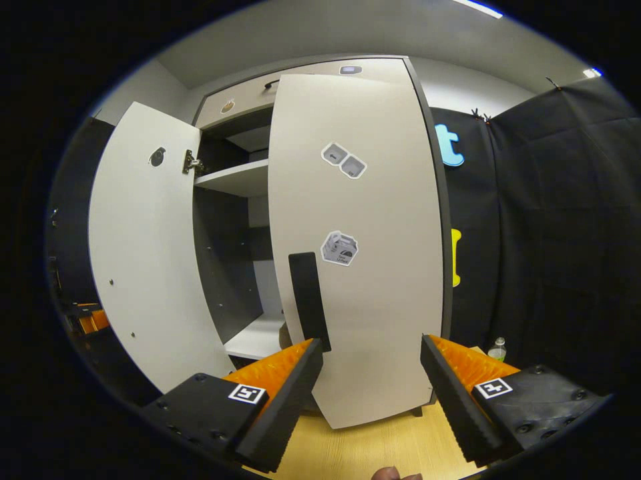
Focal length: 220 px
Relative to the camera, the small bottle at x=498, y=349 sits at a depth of 41.1 cm.
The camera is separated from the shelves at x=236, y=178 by 42.8 cm.
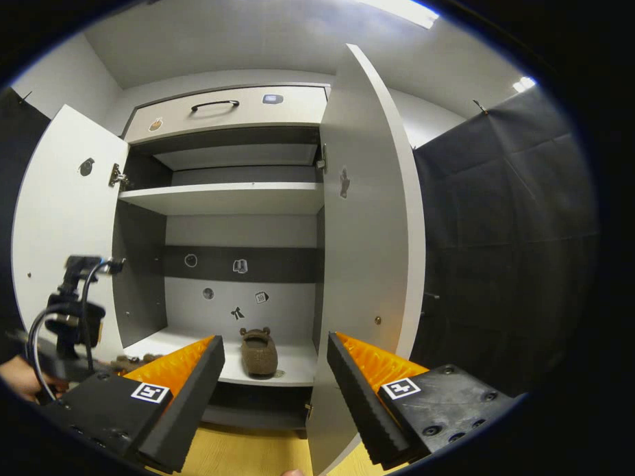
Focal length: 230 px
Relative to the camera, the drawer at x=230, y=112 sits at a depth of 36.8 cm.
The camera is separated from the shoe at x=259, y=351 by 39.2 cm.
